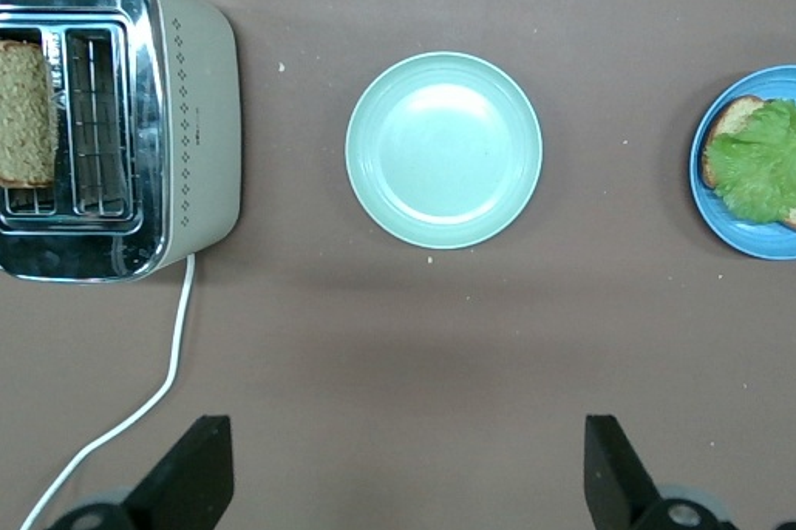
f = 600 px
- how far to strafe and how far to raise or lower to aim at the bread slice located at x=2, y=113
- left by 31.3 centimetres, up by 10.2 centimetres
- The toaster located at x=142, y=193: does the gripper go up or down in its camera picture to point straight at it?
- up
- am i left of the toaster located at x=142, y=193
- no
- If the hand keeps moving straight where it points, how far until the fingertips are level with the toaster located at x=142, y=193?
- 29.4 centimetres
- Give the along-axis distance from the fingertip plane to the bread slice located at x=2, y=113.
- 27.4 centimetres
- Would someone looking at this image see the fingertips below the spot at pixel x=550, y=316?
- yes
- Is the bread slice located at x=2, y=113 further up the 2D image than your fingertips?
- yes
